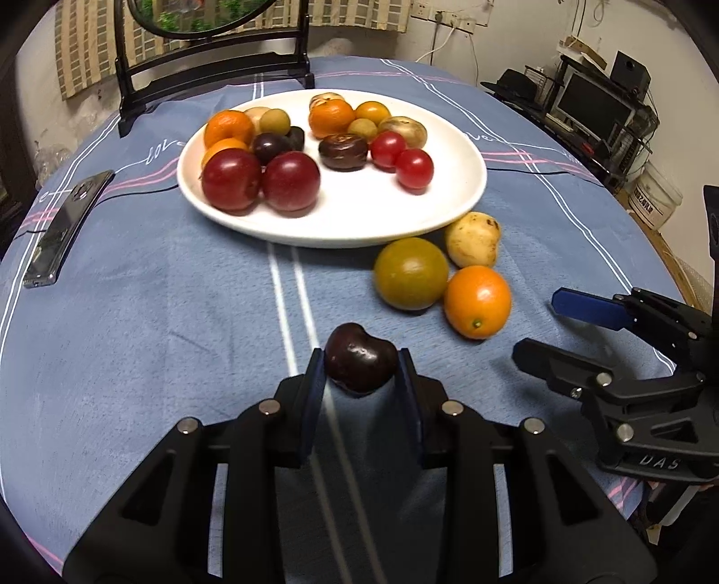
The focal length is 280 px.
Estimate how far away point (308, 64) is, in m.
0.36
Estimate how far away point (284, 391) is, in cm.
8.9
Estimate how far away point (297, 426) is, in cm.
7.2
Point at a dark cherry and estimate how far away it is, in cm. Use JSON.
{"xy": [361, 362], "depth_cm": 10.7}
